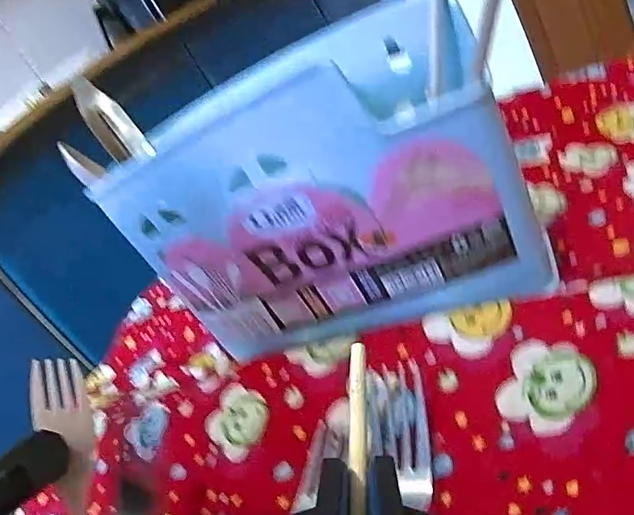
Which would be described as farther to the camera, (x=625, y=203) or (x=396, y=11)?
(x=625, y=203)

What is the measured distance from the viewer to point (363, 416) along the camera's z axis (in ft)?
0.428

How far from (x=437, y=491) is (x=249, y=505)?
88mm

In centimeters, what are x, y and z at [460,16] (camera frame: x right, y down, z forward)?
(5.6, -10.3, 18.3)

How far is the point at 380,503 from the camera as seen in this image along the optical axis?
93mm

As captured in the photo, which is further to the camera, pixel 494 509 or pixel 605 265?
pixel 605 265

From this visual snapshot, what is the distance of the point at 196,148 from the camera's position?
0.198 metres

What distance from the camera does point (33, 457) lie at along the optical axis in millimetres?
144

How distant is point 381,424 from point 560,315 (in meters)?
0.086

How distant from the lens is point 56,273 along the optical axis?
2.053 feet

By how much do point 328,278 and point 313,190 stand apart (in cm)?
4.7

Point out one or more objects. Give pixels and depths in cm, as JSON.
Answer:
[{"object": "wooden chopstick", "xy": [356, 400], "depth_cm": 13.4}, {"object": "box", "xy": [336, 223], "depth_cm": 20.6}]

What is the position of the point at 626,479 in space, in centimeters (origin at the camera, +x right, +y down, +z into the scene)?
(9.7, 6.6, 12.1)

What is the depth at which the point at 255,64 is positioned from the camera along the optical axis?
0.899 m

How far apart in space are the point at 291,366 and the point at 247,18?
839 millimetres

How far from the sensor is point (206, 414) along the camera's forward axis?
25.1 cm

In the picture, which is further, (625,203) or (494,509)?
(625,203)

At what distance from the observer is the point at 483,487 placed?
0.150 meters
